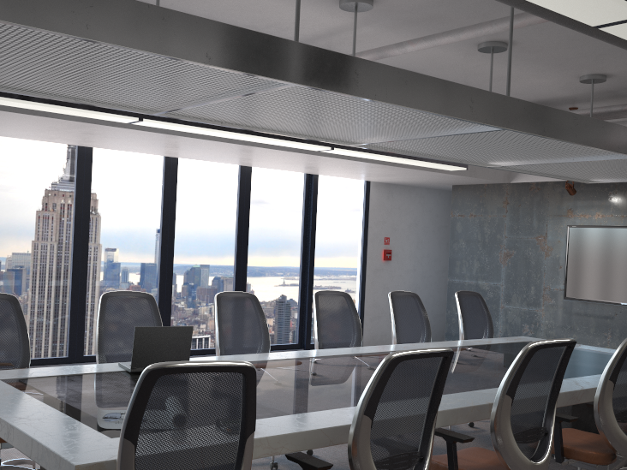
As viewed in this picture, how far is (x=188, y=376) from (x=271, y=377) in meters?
2.06

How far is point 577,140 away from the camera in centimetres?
507

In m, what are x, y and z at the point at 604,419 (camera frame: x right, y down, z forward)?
(1.61, 1.02, 4.32)

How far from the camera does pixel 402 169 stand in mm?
9481

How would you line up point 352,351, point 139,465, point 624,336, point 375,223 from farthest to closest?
1. point 375,223
2. point 624,336
3. point 352,351
4. point 139,465

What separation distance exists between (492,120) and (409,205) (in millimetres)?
7727

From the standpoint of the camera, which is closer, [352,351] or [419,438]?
[419,438]

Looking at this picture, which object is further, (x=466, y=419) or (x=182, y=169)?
(x=182, y=169)

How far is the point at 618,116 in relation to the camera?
28.0 feet

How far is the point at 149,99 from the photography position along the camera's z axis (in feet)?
13.6

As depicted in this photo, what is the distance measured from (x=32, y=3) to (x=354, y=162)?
6.42 metres

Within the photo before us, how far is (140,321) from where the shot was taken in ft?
17.2

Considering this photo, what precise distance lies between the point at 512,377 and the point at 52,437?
2.11 metres

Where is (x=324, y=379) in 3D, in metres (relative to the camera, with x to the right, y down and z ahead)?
(0.06, 0.87, 4.58)

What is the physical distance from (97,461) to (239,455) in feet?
1.66

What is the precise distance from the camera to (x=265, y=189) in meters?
10.4

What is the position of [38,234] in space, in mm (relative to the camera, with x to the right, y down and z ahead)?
(-3078, -10, 8324)

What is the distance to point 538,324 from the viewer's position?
33.8 feet

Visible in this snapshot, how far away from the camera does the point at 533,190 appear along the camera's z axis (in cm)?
1047

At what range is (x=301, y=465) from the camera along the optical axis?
3232 mm

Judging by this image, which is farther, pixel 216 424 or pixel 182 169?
pixel 182 169

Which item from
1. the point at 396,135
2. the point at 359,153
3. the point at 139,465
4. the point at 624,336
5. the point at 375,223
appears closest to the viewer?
the point at 139,465

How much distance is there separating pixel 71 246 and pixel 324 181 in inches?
154
